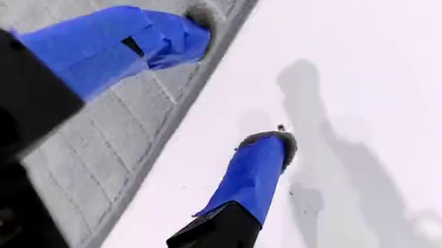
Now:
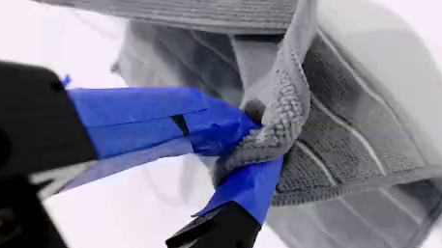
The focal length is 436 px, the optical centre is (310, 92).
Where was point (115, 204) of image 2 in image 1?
out of view
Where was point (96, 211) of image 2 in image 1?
out of view
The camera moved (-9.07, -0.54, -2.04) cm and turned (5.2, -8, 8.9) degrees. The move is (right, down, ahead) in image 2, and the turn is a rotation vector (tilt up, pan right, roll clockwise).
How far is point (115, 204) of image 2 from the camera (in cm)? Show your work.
Match in image 1: out of view, so can't triangulate
Depth by eye ≈ 40.8 cm
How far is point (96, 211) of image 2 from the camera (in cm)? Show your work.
Match in image 1: out of view, so can't triangulate
Depth by eye ≈ 42.6 cm
